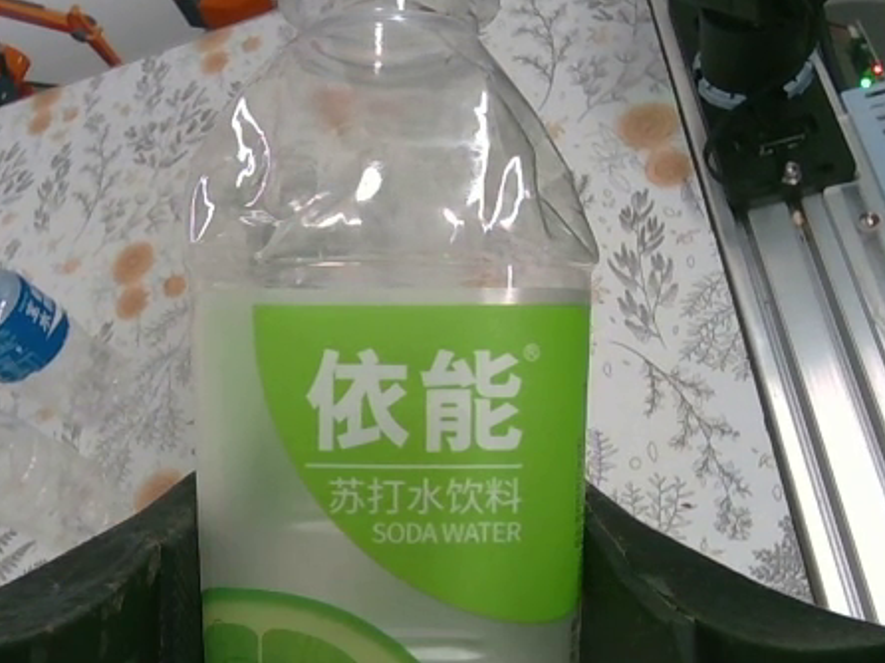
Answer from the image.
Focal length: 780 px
Does the width of the green label at (x=427, y=421) exceed 2 inches?
Answer:
no
Tell which is farther away: the blue label at (x=26, y=342) or the bottle at (x=393, y=255).
Answer:
the blue label
